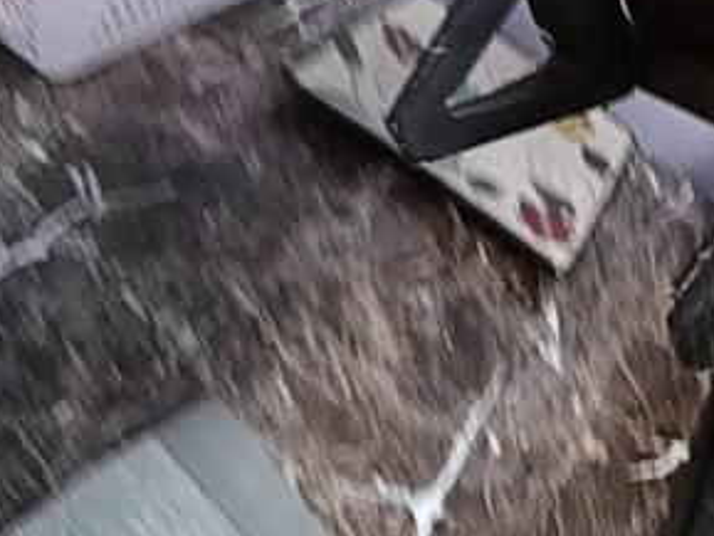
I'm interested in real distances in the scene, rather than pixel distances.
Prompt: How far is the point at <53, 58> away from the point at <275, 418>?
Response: Close to 23.8 cm.

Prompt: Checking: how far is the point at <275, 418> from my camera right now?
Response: Roughly 36.8 cm.

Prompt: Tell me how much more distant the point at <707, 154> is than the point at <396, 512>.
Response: About 29.0 cm further away.

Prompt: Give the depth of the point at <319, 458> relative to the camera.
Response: Close to 36.4 cm.

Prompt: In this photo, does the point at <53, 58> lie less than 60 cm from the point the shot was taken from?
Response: yes

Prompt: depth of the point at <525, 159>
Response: The point at <525, 159> sits about 56.6 cm away.

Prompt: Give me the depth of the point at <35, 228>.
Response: Looks like 38.6 cm.

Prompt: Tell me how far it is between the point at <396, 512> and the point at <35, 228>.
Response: approx 21.5 cm

